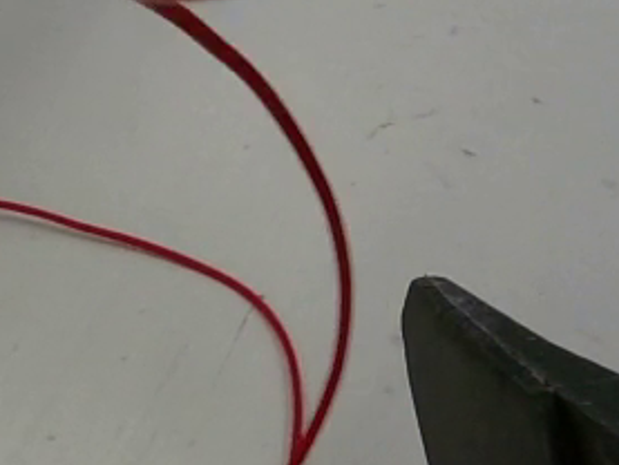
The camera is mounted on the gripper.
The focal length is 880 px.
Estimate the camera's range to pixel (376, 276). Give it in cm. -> Around 31.7 centimetres
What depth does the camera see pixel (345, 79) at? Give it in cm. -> Around 38.7 centimetres
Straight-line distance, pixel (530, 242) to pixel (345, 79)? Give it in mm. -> Around 108 millimetres
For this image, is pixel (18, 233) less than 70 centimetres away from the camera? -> Yes
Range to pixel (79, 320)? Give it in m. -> Around 0.284 metres
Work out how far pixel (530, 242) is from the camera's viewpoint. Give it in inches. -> Around 13.4 inches
